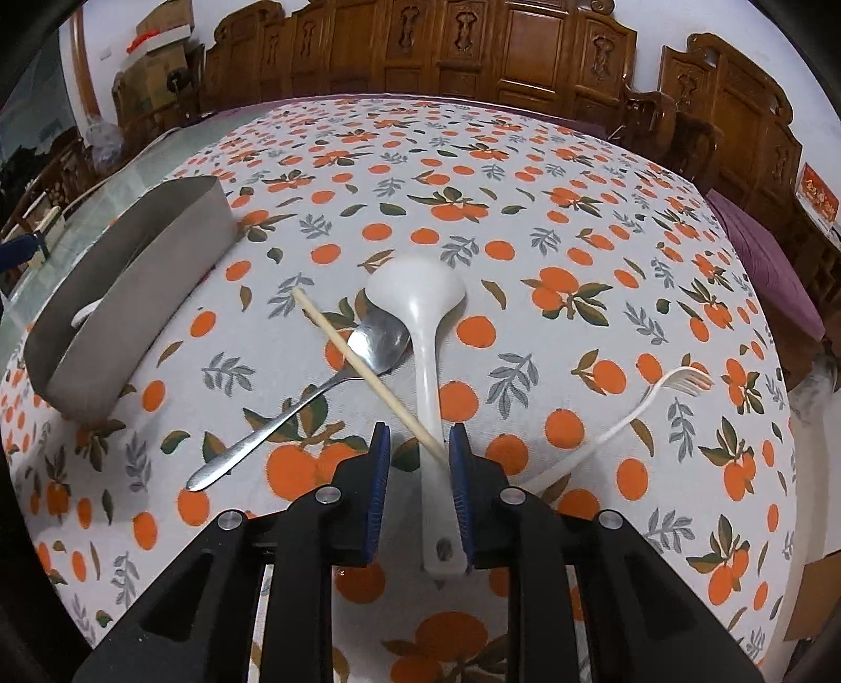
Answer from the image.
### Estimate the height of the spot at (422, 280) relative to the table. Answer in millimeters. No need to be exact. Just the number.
20

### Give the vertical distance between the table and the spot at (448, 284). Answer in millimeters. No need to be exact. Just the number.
17

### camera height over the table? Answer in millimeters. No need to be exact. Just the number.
136

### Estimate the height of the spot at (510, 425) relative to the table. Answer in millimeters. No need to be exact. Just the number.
0

